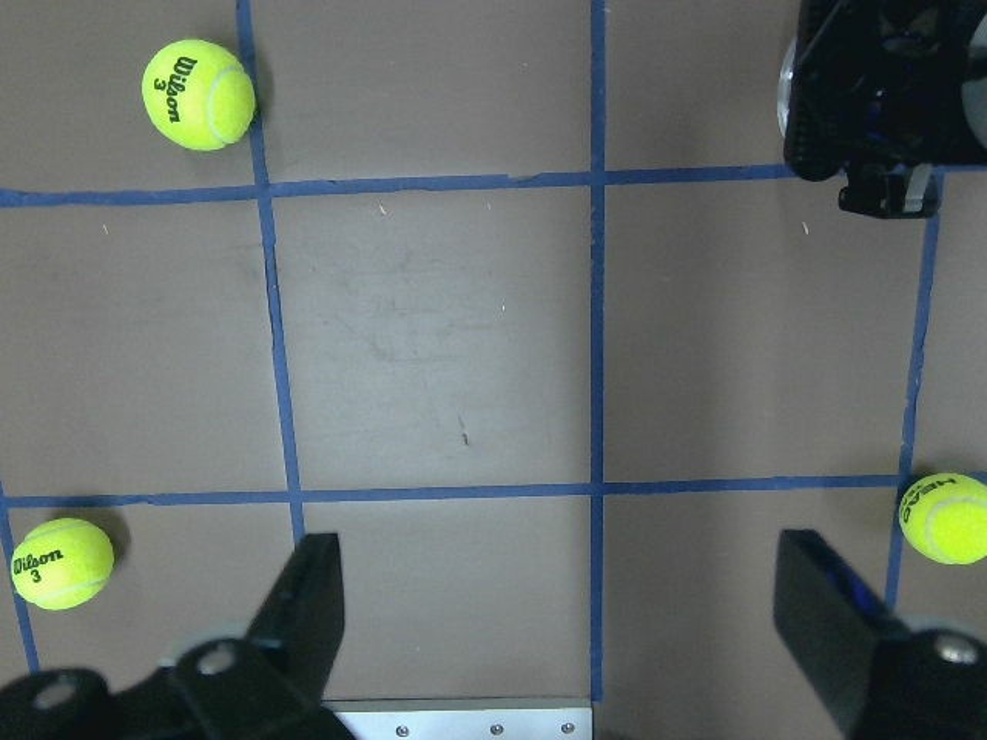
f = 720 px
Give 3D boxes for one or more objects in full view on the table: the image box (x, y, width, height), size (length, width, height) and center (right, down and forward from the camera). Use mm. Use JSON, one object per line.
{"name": "yellow tennis ball", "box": [142, 40, 114, 111], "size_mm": [64, 58, 63], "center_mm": [-185, -177, 472]}
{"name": "yellow tennis ball", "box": [11, 518, 103, 92], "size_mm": [59, 53, 62], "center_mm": [-321, 142, 556]}

